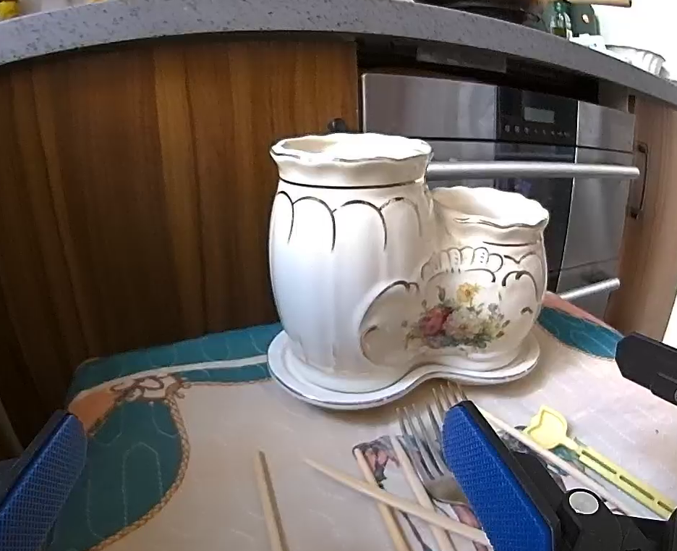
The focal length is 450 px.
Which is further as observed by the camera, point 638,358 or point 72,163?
point 72,163

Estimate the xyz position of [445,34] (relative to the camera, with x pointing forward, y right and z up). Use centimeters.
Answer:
(44.1, 12.9, 26.8)

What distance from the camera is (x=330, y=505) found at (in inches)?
7.61

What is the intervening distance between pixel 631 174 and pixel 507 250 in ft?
1.994

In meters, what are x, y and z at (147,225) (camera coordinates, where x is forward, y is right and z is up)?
(0.418, -0.191, 0.052)

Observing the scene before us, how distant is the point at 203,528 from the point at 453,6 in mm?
913

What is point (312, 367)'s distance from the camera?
0.249 meters

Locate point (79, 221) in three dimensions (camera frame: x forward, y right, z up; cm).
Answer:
(38.6, -25.4, 5.6)

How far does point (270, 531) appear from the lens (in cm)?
17.5

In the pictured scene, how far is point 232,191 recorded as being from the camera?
44.2cm

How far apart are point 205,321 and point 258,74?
0.275 m

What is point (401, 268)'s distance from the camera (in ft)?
0.698

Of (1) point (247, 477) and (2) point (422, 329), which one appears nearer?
(1) point (247, 477)

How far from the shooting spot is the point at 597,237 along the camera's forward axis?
0.716 meters

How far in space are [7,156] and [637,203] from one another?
3.306 ft

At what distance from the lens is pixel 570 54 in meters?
0.524

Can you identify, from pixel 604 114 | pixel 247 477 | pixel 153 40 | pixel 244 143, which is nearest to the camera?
pixel 247 477

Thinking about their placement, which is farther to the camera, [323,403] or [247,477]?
[323,403]

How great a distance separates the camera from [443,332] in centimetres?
24.8

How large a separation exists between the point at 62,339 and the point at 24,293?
0.068 m

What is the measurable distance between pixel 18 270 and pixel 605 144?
875 mm

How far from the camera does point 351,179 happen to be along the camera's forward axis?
198 millimetres

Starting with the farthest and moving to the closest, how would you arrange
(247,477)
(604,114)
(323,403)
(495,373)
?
(604,114) > (495,373) > (323,403) > (247,477)
